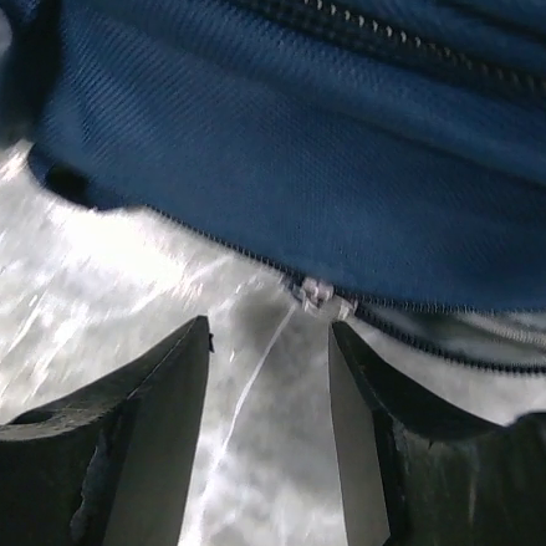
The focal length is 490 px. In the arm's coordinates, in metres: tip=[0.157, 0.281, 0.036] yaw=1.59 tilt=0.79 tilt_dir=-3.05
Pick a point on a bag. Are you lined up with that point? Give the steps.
Bag: at (270, 102)
Spot straight below the gripper: (276, 316)
Gap right in the picture ~ 0.009 m
Gap up in the picture ~ 0.051 m
Picture right, in the arm's axes = (cos(yaw), sin(yaw)) = (cos(1.59), sin(1.59)) = (-0.019, 1.000)
Picture up, in the arm's axes = (-sin(yaw), cos(yaw)) = (-1.000, -0.019)
Move = gap right * picture right + gap up * picture up = 0.009 * (-0.019, 1.000) + 0.051 * (-1.000, -0.019) = (-0.051, 0.008) m
Goal = tip + move = (0.157, 0.281) + (-0.051, 0.008) = (0.106, 0.289) m
Length of the move = sqrt((-0.051)**2 + 0.008**2) = 0.052 m
Lined up (within 0.02 m)? 0.052 >= 0.02, so no
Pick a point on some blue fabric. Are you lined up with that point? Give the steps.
Blue fabric: at (376, 177)
Spot straight below the gripper: (276, 316)
Gap right in the picture ~ 0.027 m
Gap up in the picture ~ 0.039 m
Picture right, in the arm's axes = (cos(yaw), sin(yaw)) = (cos(1.59), sin(1.59)) = (-0.019, 1.000)
Picture up, in the arm's axes = (-sin(yaw), cos(yaw)) = (-1.000, -0.019)
Move = gap right * picture right + gap up * picture up = 0.027 * (-0.019, 1.000) + 0.039 * (-1.000, -0.019) = (-0.040, 0.026) m
Goal = tip + move = (0.157, 0.281) + (-0.040, 0.026) = (0.117, 0.307) m
Length of the move = sqrt((-0.040)**2 + 0.026**2) = 0.048 m
Lined up (within 0.02 m)? 0.048 >= 0.02, so no
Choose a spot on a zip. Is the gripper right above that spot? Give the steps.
Zip: at (309, 13)
Spot straight below the gripper: (276, 316)
Gap right in the picture ~ 0.016 m
Gap up in the picture ~ 0.062 m
Picture right, in the arm's axes = (cos(yaw), sin(yaw)) = (cos(1.59), sin(1.59)) = (-0.019, 1.000)
Picture up, in the arm's axes = (-sin(yaw), cos(yaw)) = (-1.000, -0.019)
Move = gap right * picture right + gap up * picture up = 0.016 * (-0.019, 1.000) + 0.062 * (-1.000, -0.019) = (-0.062, 0.015) m
Goal = tip + move = (0.157, 0.281) + (-0.062, 0.015) = (0.095, 0.296) m
Length of the move = sqrt((-0.062)**2 + 0.015**2) = 0.064 m
Lined up (within 0.02 m)? 0.064 >= 0.02, so no
